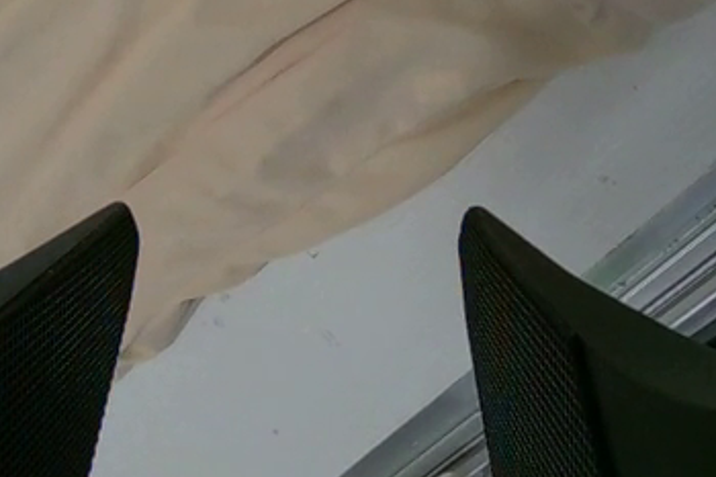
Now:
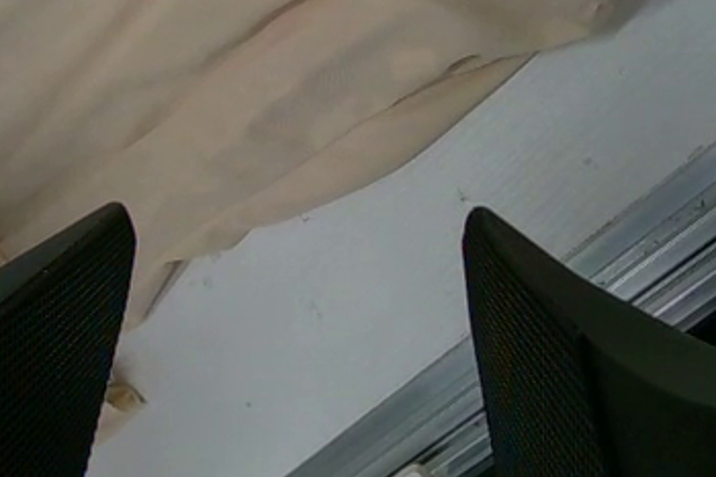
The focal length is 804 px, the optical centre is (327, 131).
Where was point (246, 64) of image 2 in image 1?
[251, 95]
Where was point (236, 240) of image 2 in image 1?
[253, 272]
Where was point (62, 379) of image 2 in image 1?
on the gripper
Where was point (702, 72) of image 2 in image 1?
out of view
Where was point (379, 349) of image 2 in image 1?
[409, 364]
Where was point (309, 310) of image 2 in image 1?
[335, 333]
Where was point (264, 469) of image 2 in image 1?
out of view
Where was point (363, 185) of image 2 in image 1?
[384, 209]
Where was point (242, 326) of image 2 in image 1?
[266, 353]
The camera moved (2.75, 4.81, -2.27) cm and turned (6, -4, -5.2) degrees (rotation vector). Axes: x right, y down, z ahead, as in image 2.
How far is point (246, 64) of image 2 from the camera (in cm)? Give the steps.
Match in image 1: (251, 95)
Lens distortion: small
Without the rotation = (251, 95) rotated by (-6, 4, 5.2) degrees = (307, 175)
Disparity in y = 175 − 64 = 111 px
Pixels from centre = 175 − 131 = 44 px
Depth = (focal length × move down − pixels from centre × move ahead) / disparity = (804 × 4.81 − 44 × (-2.27)) / 111 = (3867.24 − (-99.88)) / 111 = 3967.12 / 111 = 35.7 cm
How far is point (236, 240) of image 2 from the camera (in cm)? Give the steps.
Match in image 1: (253, 272)
Lens distortion: small
Without the rotation = (253, 272) rotated by (-6, 4, 5.2) degrees = (292, 355)
Disparity in y = 355 − 240 = 115 px
Pixels from centre = 355 − 131 = 224 px
Depth = (focal length × move down − pixels from centre × move ahead) / disparity = (804 × 4.81 − 224 × (-2.27)) / 115 = (3867.24 − (-508.48)) / 115 = 4375.72 / 115 = 38.0 cm
